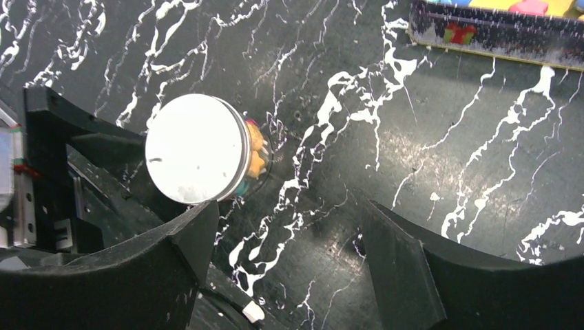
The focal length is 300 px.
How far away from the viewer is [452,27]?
8.16 inches

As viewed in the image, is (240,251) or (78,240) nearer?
(78,240)

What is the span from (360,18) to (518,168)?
0.175 meters

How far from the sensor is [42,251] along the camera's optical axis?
0.191 m

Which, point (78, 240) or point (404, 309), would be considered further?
point (78, 240)

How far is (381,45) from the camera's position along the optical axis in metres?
0.254

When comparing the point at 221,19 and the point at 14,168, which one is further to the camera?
the point at 221,19

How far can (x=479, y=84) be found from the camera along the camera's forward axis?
0.753 ft

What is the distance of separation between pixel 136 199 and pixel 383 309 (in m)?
0.293

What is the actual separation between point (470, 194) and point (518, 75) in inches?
3.81

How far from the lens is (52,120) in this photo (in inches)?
8.22

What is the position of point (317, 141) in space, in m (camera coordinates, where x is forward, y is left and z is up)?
(0.263, -0.022, 0.023)

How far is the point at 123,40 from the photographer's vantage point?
0.338 metres

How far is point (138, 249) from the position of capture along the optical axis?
0.275 ft

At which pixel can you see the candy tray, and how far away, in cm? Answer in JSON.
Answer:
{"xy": [495, 31], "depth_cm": 19.7}

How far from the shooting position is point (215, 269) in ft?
0.973

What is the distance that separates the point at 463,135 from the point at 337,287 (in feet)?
0.518

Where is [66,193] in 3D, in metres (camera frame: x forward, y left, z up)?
(0.240, 0.184, -0.021)
